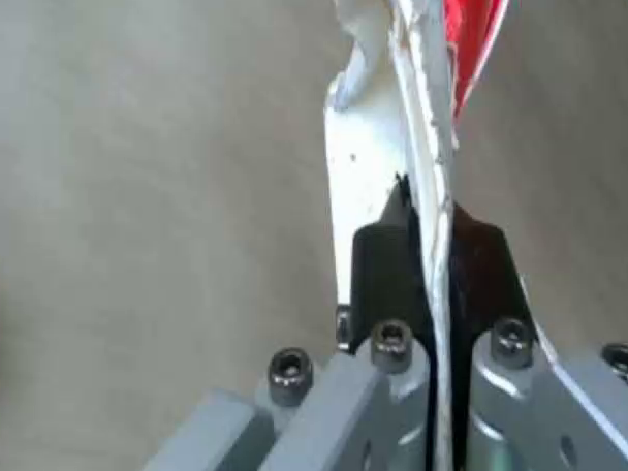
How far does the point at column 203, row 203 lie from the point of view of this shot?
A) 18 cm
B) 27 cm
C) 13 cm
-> B)
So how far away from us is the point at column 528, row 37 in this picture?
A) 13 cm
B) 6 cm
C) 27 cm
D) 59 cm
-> C)
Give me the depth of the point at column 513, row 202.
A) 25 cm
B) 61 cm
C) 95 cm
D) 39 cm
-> A)
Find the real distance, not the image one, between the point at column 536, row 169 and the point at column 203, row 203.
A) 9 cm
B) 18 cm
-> B)
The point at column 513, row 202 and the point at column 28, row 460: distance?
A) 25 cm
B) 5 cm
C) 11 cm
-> A)
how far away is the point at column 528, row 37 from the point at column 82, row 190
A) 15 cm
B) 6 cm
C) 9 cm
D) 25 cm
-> D)
